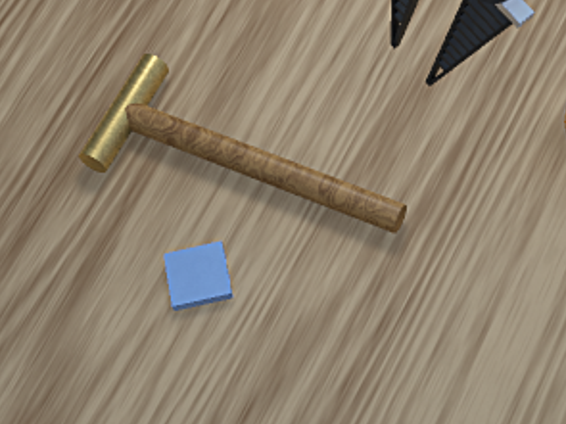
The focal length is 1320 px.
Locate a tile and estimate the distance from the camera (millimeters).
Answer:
(198, 275), 1069 millimeters

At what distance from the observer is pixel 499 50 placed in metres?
1.150

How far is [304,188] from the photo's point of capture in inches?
42.62

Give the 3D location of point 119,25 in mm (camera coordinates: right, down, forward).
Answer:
(-148, -168, 1213)

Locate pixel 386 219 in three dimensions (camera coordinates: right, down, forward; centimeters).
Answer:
(8.2, 0.6, 105.9)

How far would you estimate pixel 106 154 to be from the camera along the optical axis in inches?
44.20

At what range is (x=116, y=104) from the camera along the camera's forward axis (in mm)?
1140

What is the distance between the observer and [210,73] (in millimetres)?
1175

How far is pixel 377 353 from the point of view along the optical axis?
1.027 m

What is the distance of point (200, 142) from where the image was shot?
1.113 m

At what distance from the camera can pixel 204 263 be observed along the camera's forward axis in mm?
1074

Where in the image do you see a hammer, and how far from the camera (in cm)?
(225, 152), 110.5 cm
